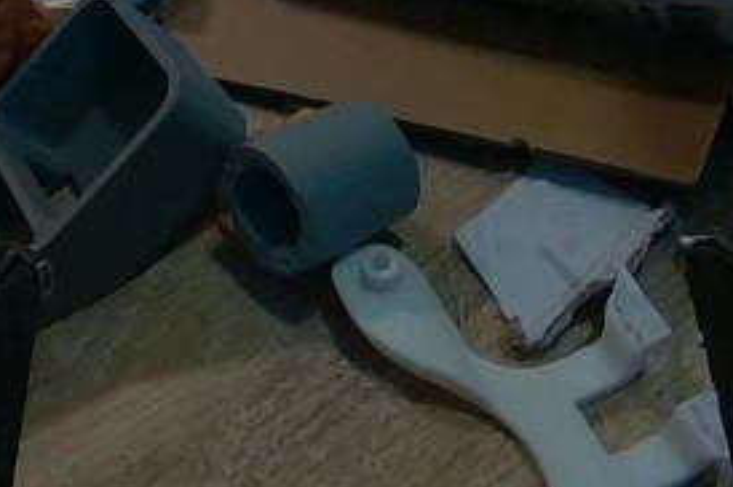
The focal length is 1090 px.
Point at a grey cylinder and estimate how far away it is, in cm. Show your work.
Position in the image: (317, 185)
Endpoints: (232, 231), (406, 137)
Apparent size = √((406 - 232)² + (231 - 137)²) = 198 px
Real size ≈ 4.1 cm
Distance = focal length · real size / apparent size = 1090 · 4.1 / 198 = 22.6 cm
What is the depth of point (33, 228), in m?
0.232
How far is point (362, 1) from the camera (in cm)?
28.1
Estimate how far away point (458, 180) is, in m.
0.240
